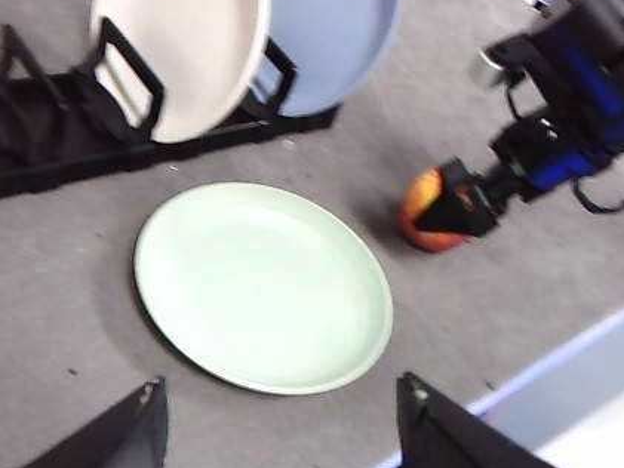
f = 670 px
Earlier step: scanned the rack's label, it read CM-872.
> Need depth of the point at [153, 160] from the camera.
0.580 m
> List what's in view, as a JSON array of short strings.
["pale green plate", "cream plate", "blue plate", "black rack", "red and orange fruit", "second robot gripper", "gripper fingers", "grey surface"]
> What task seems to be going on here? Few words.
Probably putting fruit on a plate
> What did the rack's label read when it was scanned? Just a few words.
It read CM-872
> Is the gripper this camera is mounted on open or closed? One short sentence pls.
It's open, with its two fingers spread well apart.
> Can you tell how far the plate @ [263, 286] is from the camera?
0.528 m
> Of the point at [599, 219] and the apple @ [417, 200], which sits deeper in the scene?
the point at [599, 219]
